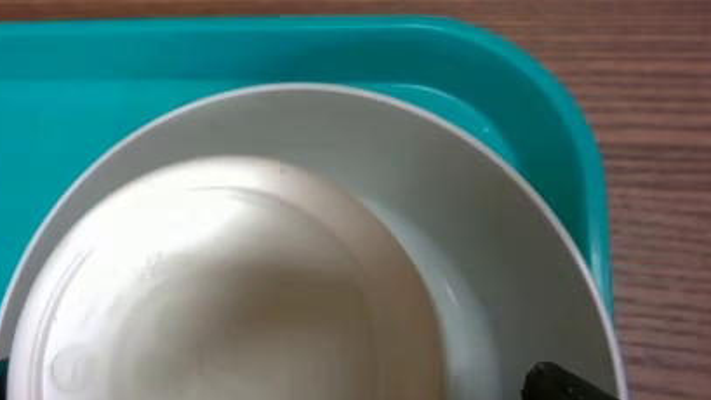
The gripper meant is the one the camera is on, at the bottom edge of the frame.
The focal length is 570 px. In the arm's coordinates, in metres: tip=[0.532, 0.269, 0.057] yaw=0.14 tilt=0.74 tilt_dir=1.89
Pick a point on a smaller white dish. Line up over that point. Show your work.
Smaller white dish: at (228, 364)
Where the gripper would land: (273, 392)
Error right in the image ≈ -0.002 m
Error up in the image ≈ 0.004 m
Image right, in the arm's axes = (cos(yaw), sin(yaw)) = (cos(0.14), sin(0.14)) = (0.990, 0.140)
Image up, in the arm's axes = (-sin(yaw), cos(yaw)) = (-0.140, 0.990)
Move = error right · image right + error up · image up = -0.002 · (0.990, 0.140) + 0.004 · (-0.140, 0.990) = (-0.003, 0.004) m
New position = tip + move = (0.532, 0.269) + (-0.003, 0.004) = (0.529, 0.273) m
Distance to move = √((-0.003)² + 0.004²) = 0.005 m
Lined up already (within 0.02 m)? 0.005 < 0.02, so yes
